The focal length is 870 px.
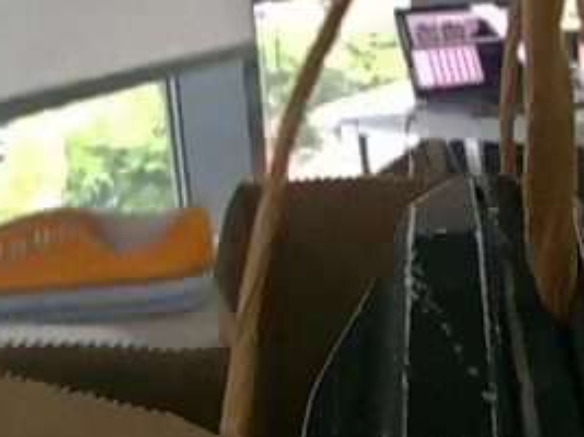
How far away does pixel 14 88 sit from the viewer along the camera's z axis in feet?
3.46

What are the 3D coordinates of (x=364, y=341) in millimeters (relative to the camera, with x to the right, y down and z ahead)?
(6, 9, 68)

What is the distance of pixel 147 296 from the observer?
2.164 feet

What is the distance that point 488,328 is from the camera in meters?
0.06

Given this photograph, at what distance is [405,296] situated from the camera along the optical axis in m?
0.07

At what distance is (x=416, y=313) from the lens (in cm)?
6.5

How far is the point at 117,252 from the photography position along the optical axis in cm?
68.5

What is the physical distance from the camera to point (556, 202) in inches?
2.66

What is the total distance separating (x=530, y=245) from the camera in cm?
6.8

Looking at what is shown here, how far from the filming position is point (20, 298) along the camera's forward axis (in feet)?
2.18
